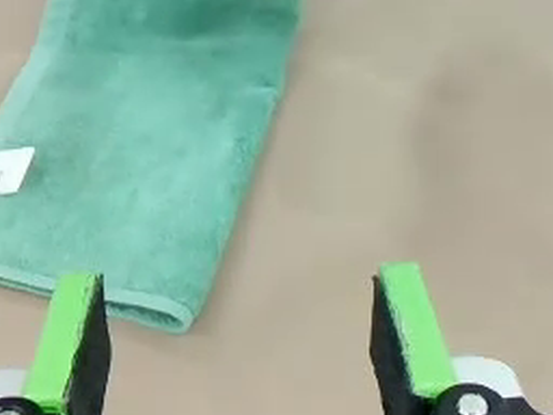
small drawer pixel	not found
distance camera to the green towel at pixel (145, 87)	519 millimetres
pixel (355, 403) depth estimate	413 millimetres
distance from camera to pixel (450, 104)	538 millimetres
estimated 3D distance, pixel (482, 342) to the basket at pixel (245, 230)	basket not visible
